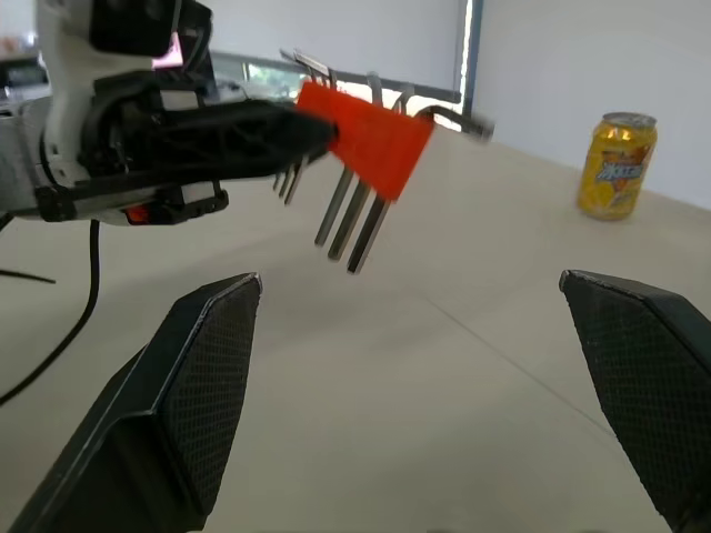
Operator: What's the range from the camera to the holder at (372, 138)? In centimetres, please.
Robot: Approximately 16.5cm.
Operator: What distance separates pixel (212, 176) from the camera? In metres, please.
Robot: The camera is 0.169m from pixel (212, 176).
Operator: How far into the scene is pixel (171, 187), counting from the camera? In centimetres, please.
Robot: Depth: 18.1cm.
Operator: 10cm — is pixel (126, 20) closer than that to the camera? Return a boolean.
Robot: false
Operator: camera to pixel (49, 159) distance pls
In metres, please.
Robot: I'd say 0.190m.
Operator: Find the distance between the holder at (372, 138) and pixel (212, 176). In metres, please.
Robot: About 0.063m, straight-line.
